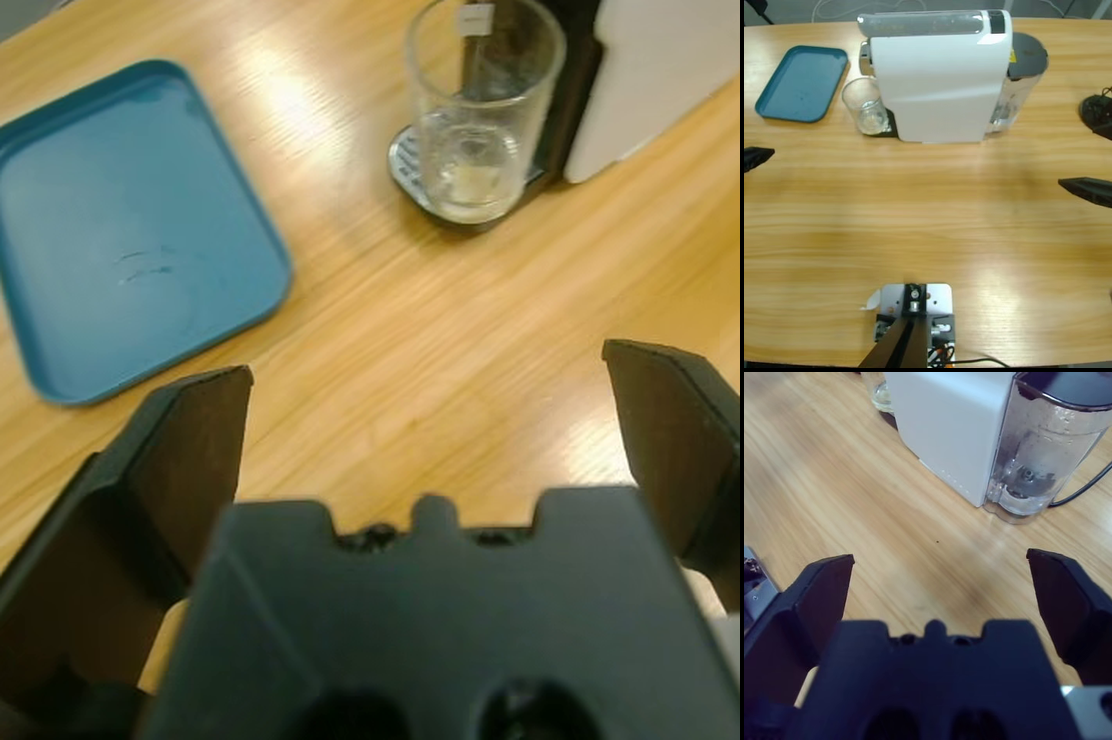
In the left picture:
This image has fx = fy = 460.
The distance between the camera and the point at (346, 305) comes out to 0.302 m.
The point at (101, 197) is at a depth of 0.354 m.
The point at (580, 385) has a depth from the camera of 0.263 m.
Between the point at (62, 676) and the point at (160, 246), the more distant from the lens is the point at (160, 246).
